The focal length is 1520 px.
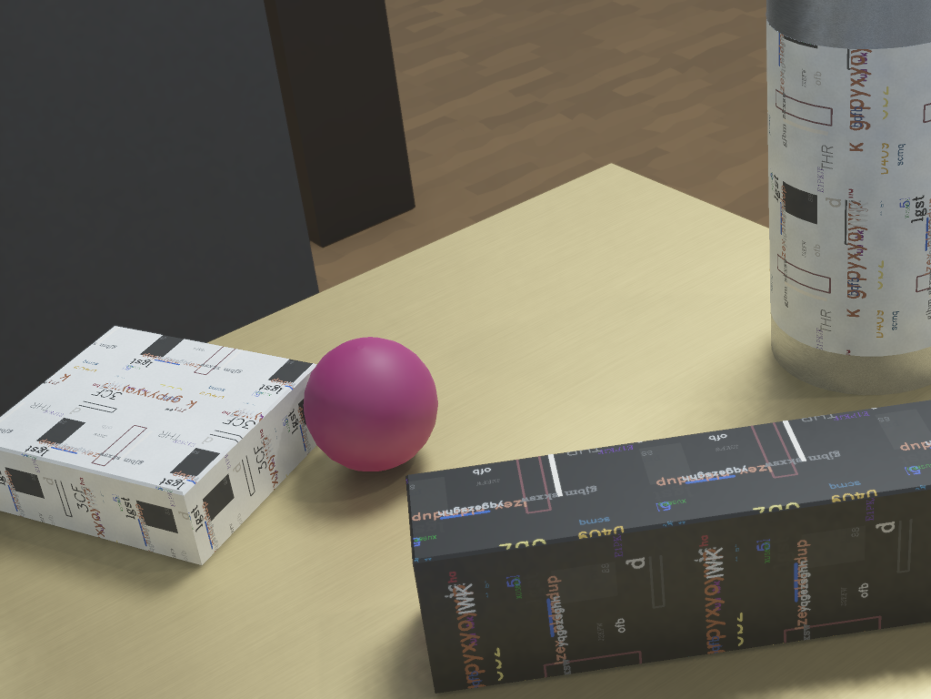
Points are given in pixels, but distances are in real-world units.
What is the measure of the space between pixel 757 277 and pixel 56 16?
45.3 cm

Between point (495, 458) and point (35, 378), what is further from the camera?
point (35, 378)

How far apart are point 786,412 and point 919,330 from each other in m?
0.049

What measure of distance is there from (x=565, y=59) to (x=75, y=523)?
2210 mm

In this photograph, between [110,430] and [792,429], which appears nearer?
[792,429]

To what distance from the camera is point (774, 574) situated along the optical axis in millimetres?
389

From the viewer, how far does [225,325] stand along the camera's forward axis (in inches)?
38.35

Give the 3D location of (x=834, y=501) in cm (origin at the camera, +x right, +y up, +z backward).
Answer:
(9.2, -3.8, -37.9)

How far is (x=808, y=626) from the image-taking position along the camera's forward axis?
0.400 metres

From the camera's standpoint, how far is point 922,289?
47.5 cm

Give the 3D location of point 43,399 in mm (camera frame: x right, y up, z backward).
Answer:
(-138, -16, -499)

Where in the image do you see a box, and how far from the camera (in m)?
(155, 441), 0.470 m

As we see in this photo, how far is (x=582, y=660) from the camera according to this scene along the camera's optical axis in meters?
0.399

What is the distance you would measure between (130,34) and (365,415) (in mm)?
473

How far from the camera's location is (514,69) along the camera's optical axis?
258.9 cm

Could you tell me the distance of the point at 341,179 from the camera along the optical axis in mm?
2077

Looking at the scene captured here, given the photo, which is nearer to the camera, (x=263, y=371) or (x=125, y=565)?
(x=125, y=565)

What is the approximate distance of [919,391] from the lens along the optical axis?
0.493m
